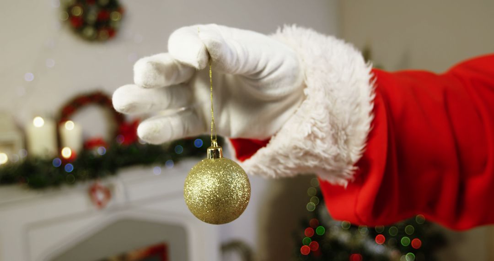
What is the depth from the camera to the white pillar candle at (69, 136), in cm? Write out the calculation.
Opposite edges: (72, 120), (72, 151)
True size parallel to the image plane ≈ 14.5 cm
Size in pixels = 151 − 120 = 31 px
Focal length ≈ 360 px
Depth = focal length × true size ÷ size in pixels = 360 × 14.5 ÷ 31 = 168.4 cm
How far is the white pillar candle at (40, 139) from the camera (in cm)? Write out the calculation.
Opposite edges: (40, 116), (40, 156)
True size parallel to the image plane ≈ 17.9 cm
Size in pixels = 156 − 116 = 40 px
Depth = focal length × true size ÷ size in pixels = 360 × 17.9 ÷ 40 = 161.1 cm
